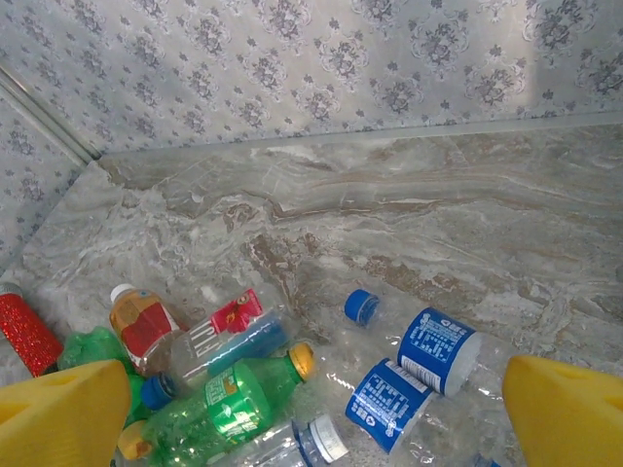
Question: A person facing toward the camera: which side of the bottle near <237, 406> is the blue cap near <360, 306> on for them, left or right?
1: right
2: left
Answer: 2

Question: Trading the positions of the bottle near <237, 406> and the blue cap near <360, 306>, which of them, the bottle near <237, 406> or the blue cap near <360, 306>, moves to the right?
1: the blue cap
2: the bottle
Answer: 2

